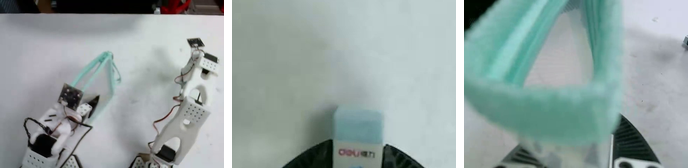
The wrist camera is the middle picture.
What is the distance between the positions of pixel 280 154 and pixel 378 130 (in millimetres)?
50

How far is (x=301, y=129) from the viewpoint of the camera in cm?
14.2

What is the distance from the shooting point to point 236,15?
0.429 ft

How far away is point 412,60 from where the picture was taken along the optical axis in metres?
0.137

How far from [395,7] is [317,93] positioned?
0.153ft

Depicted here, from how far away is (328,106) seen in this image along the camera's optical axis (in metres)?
0.141

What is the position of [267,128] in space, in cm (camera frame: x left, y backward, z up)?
(3.2, -14.2, -1.9)

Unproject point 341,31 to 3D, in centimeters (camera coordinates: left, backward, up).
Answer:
(0.1, -13.3, 2.1)

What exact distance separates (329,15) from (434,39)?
0.143 ft

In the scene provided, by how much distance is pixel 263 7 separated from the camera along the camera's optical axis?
0.131m

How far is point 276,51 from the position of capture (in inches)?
5.29

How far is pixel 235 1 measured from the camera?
0.426ft

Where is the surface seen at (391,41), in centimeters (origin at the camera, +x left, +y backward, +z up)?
(-1.9, -13.5, 1.7)

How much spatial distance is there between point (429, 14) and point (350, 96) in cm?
4.6

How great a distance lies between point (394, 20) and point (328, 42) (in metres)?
0.027

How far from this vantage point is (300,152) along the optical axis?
0.145 metres

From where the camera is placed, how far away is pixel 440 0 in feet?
0.434

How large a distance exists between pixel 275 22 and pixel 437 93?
0.072 meters
